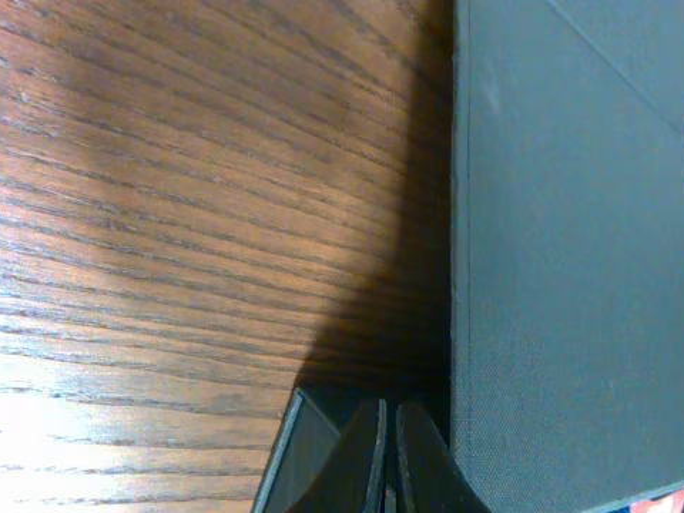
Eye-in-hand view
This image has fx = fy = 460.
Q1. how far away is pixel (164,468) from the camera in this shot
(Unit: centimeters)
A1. Maybe 15.2cm.

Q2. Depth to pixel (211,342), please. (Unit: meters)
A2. Pixel (211,342) sits about 0.148m away.

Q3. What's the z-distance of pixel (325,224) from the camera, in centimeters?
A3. Depth: 15.6cm.

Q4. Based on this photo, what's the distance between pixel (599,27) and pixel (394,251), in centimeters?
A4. ~13.5cm

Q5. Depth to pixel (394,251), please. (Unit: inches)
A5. I'd estimate 6.8in.

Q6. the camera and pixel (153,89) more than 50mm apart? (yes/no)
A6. Yes

